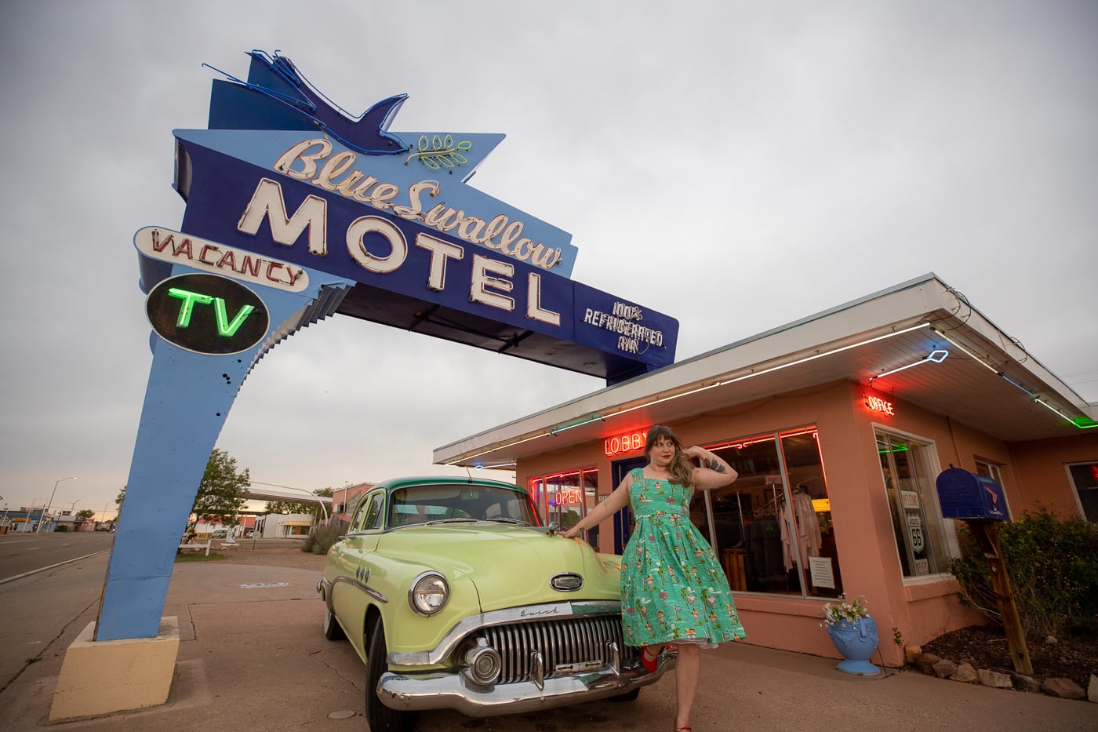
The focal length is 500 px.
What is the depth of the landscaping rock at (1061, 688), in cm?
386.1
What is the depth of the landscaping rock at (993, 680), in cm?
417.2
